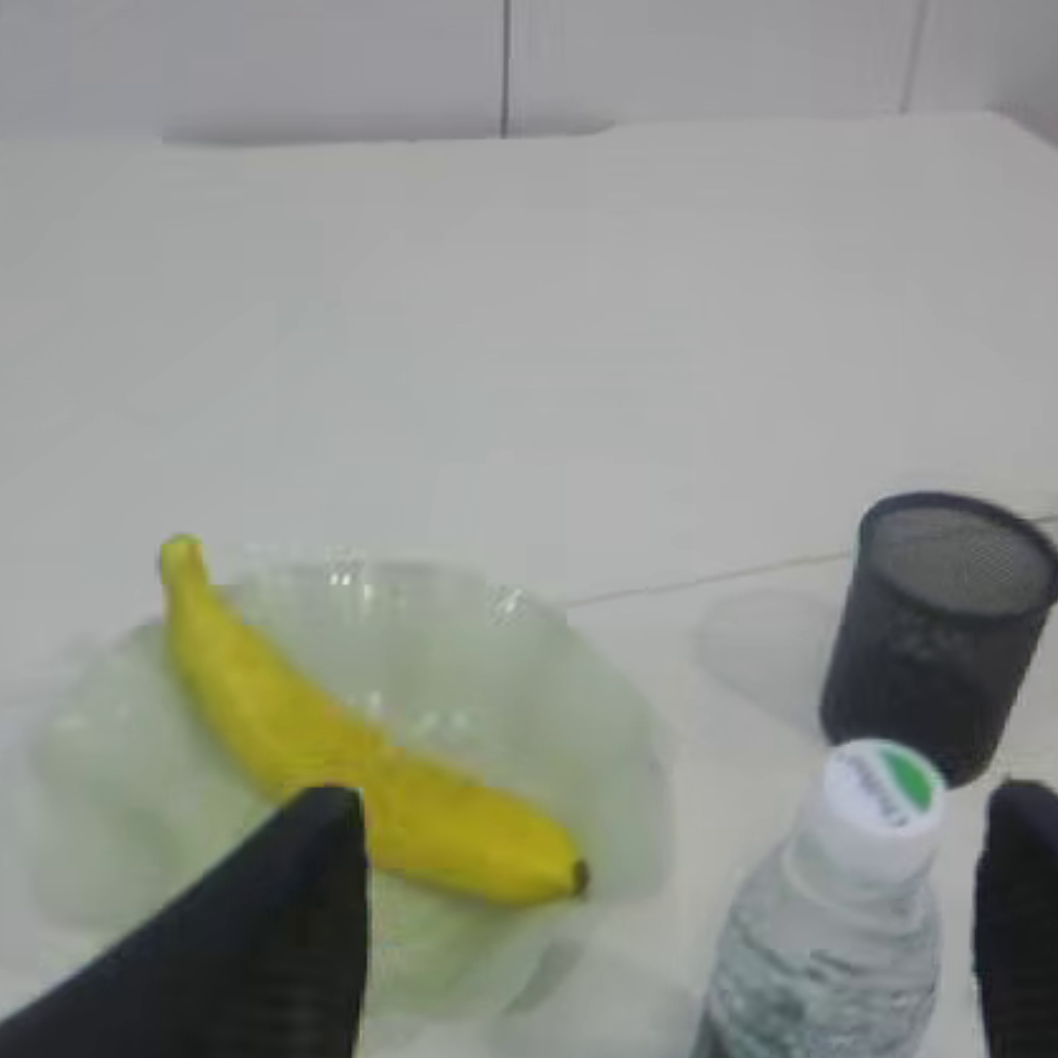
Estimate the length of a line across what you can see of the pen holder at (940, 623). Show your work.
Real size ≈ 7.7 cm
Opposite edges: (847, 598), (1029, 667)
Apparent size = sqrt((1029 - 847)^2 + (667 - 598)^2) = 195 px
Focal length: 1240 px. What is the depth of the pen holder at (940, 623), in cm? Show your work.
Distance = focal length * real size / apparent size = 1240 * 7.7 / 195 = 49.0 cm
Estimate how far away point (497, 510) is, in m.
0.66
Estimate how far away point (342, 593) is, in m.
0.52
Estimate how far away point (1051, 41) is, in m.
1.22
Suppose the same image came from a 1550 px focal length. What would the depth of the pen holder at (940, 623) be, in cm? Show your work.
Distance = focal length * real size / apparent size = 1550 * 7.7 / 195 = 61.2 cm
